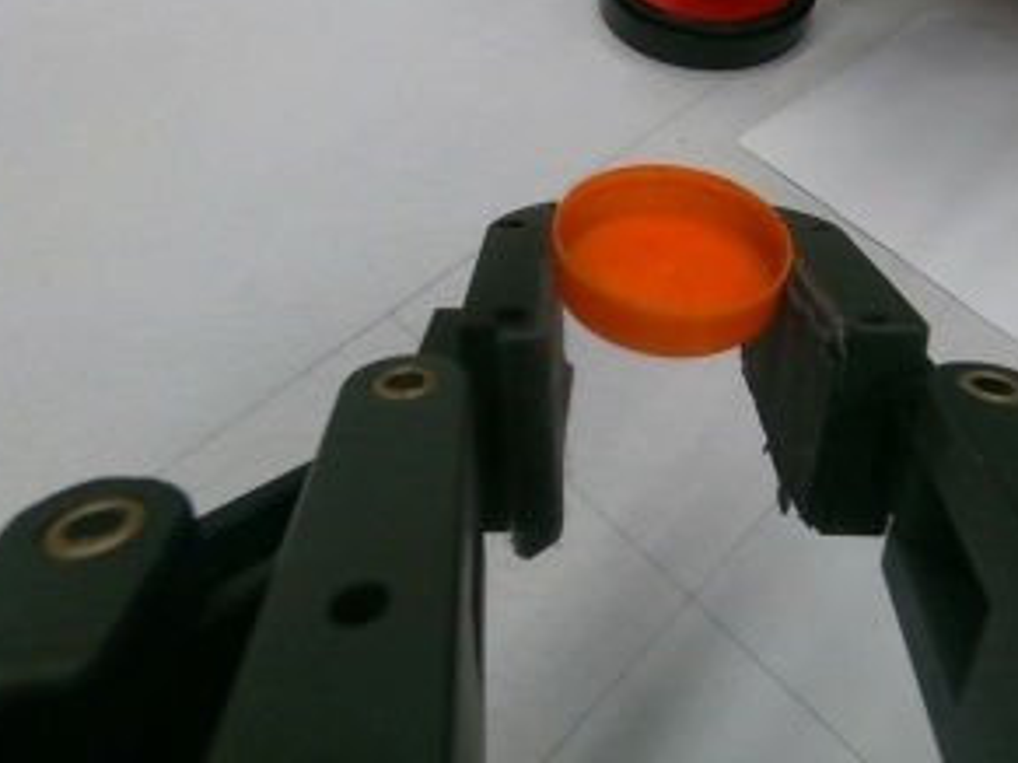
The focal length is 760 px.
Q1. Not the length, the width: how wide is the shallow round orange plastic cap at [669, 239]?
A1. That'd be about 1.2 inches.

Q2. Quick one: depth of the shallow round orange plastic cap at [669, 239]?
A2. Depth: 4.3 inches.

